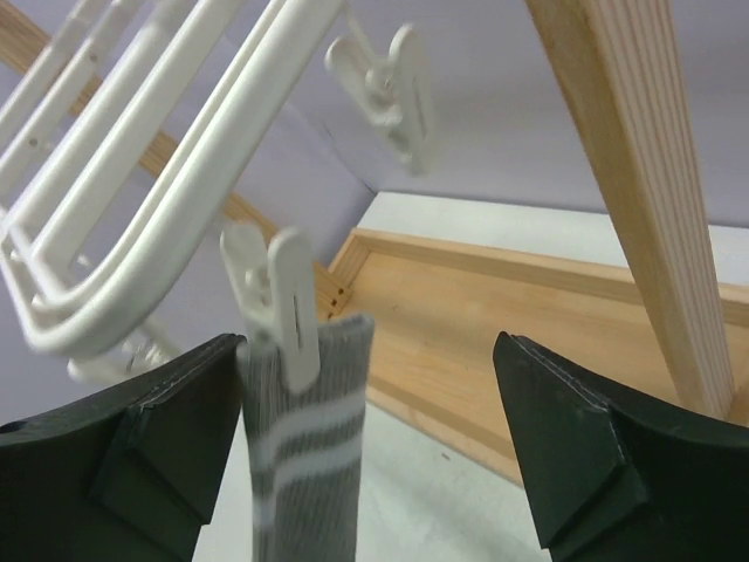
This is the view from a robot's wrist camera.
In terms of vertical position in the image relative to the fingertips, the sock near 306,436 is further down.
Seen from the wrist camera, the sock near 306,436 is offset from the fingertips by 2 centimetres left.
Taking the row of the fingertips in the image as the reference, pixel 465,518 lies below it.
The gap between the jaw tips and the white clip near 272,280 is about 4 centimetres.
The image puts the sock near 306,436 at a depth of 15 centimetres.
